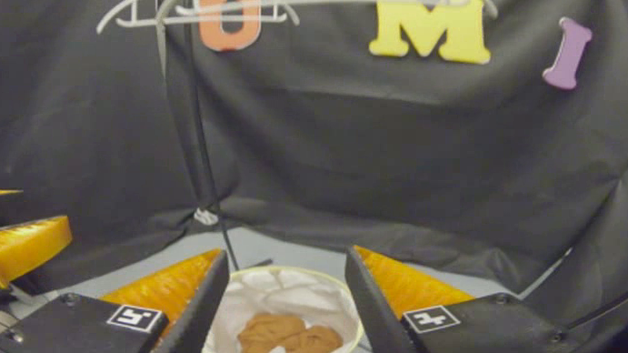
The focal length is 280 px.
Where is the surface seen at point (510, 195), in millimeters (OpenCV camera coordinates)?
(733, 80, 800)

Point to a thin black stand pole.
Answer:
(200, 143)

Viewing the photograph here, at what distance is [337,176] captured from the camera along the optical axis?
1.154 m

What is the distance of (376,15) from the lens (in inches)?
26.39

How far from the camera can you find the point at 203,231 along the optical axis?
4.397 feet

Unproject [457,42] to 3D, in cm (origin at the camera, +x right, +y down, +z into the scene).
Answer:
(43.3, -43.4, 61.2)

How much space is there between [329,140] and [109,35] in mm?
974

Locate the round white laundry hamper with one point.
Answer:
[294,289]

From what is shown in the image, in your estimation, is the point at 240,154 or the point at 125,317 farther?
the point at 240,154

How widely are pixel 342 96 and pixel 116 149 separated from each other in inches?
36.56

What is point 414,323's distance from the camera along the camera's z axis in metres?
0.072

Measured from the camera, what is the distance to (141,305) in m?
0.078

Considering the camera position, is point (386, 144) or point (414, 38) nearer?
point (414, 38)

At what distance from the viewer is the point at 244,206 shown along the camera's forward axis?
134.0 cm

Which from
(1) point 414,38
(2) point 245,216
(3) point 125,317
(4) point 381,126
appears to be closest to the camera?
(3) point 125,317

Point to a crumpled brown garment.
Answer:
(286, 338)

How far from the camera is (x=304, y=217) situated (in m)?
1.365

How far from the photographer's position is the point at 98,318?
0.054 meters

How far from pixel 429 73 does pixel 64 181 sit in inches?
61.92

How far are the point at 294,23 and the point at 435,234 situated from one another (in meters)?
1.094
